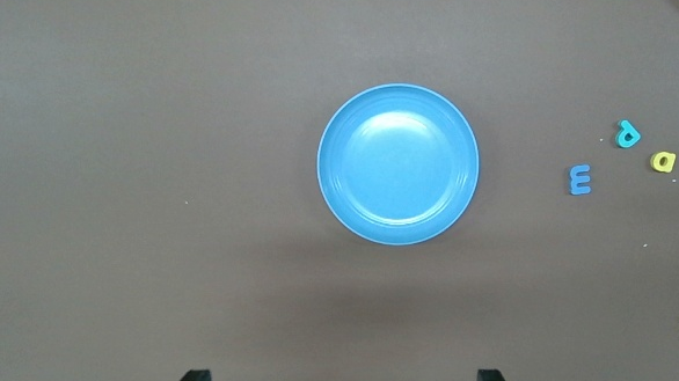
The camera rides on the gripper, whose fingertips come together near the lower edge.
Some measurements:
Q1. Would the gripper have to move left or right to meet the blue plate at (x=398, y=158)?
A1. right

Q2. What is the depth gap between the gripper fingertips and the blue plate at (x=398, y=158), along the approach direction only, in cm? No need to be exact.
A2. 41

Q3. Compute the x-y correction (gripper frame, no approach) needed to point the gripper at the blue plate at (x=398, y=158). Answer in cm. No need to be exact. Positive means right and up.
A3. 4, 9

